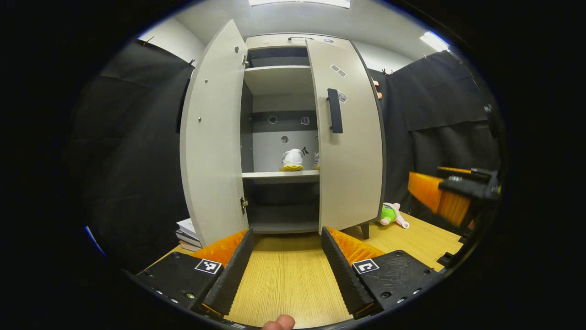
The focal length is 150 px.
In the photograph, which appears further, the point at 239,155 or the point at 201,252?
the point at 239,155

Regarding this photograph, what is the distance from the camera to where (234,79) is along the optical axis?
13.46 inches

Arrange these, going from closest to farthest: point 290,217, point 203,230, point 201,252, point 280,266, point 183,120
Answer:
point 201,252
point 183,120
point 203,230
point 280,266
point 290,217

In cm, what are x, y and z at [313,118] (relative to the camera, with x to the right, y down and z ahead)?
(11.2, -28.4, 69.7)

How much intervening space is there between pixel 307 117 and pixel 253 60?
43.4 cm

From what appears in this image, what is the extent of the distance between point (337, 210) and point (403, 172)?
988 mm

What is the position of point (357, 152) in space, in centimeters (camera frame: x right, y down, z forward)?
(18.4, -4.9, 37.9)

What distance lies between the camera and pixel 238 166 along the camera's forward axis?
0.423 meters

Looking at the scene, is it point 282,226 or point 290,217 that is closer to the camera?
point 282,226

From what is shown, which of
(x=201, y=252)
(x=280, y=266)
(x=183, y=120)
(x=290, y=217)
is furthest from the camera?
(x=290, y=217)

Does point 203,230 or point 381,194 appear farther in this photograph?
point 381,194

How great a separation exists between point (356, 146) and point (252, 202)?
45.6 centimetres

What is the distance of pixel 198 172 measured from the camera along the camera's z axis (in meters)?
0.213

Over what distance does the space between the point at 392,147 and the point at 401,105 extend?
483 millimetres

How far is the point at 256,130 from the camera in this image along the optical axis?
2.298 ft

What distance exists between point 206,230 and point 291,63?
0.796m

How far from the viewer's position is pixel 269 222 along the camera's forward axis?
0.477 metres

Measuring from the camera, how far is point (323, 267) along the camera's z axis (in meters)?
0.342

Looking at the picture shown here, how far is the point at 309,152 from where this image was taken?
72.6cm

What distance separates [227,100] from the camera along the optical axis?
32.0 centimetres

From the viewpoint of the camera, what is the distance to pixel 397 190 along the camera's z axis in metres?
0.975

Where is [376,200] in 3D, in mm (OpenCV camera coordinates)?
(280, 124, 417)

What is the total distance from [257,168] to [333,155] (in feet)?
1.540
